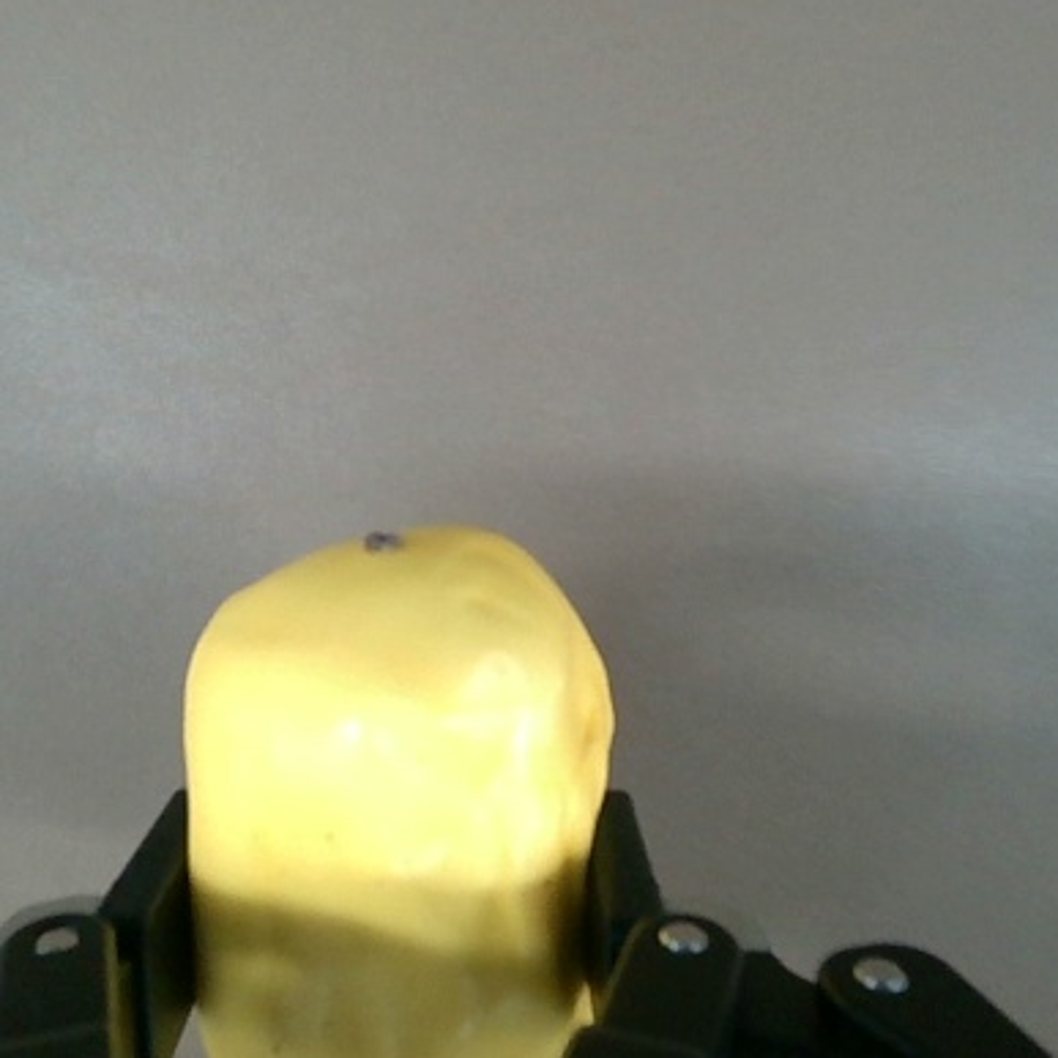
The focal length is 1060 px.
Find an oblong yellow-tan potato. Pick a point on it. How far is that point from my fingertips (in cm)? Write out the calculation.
Where the fingertips would meet: pixel (401, 890), depth ≈ 16.4 cm
Oblong yellow-tan potato: pixel (400, 698), depth ≈ 12.6 cm
Ahead = object depth − fingertip depth = 12.6 − 16.4 = -3.8 cm
Right of the fingertips ≈ 0.2 cm
Down from the fingertips ≈ -3.7 cm
Straight-line distance = √(ahead² + right² + down²) = √((-3.8)² + 0.2² + (-3.7)²) = 5.3 cm
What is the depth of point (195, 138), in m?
0.270
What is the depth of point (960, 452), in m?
0.269
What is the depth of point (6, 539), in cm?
27.6
